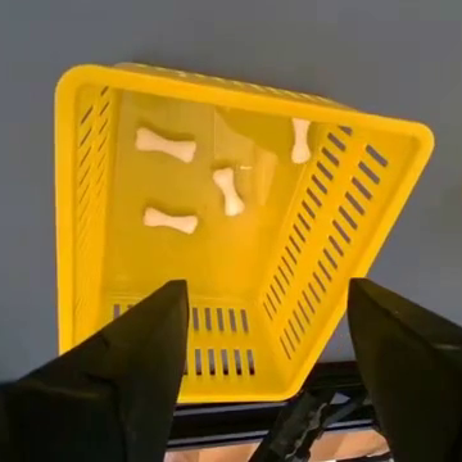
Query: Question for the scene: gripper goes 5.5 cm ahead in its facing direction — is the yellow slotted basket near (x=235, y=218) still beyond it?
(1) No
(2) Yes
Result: (2)
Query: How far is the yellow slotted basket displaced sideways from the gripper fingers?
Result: 1.0 cm left
